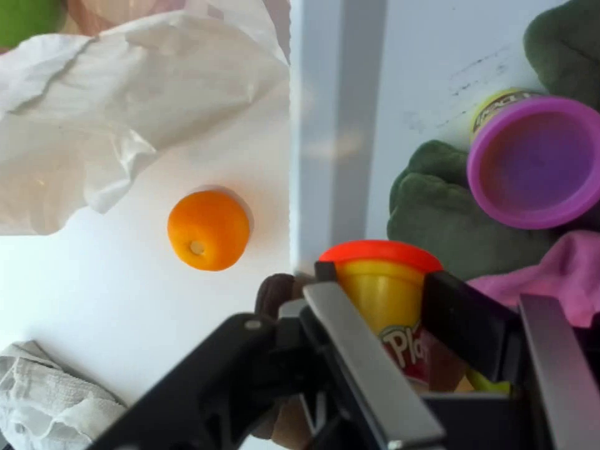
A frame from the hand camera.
Prompt: Does the orange fruit at 209,231 have a width larger than 10 cm?
A. Yes
B. No
Response: B

Prompt: How far into the scene is the yellow can at 387,307, counting from the camera?
A. 14.7 cm
B. 9.1 cm
Response: A

Prompt: I want to know how far the purple-lidded tub at 542,162 is from the yellow can at 387,307.
A. 15.1 cm
B. 8.8 cm
Response: B

